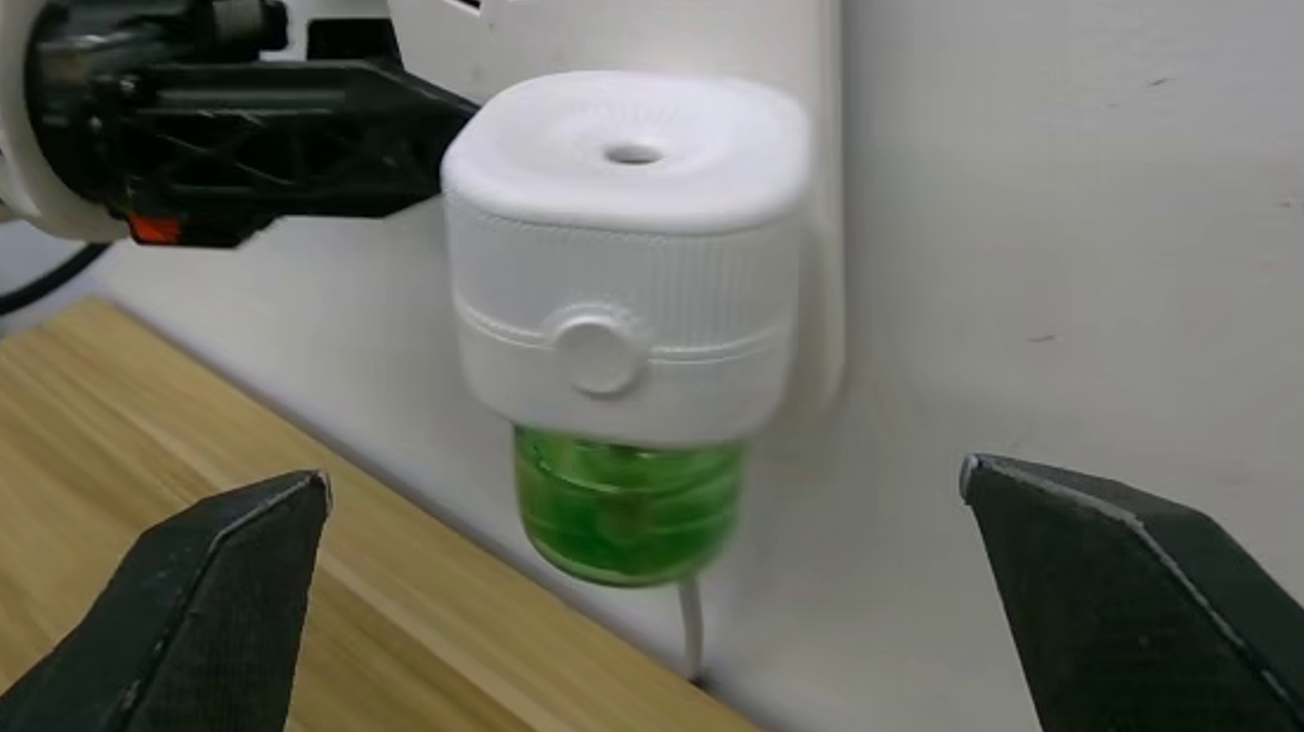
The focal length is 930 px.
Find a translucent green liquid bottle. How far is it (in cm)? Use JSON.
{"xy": [636, 504], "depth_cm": 16.0}
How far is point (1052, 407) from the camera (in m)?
0.231
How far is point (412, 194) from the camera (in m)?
0.187
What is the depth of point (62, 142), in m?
0.199
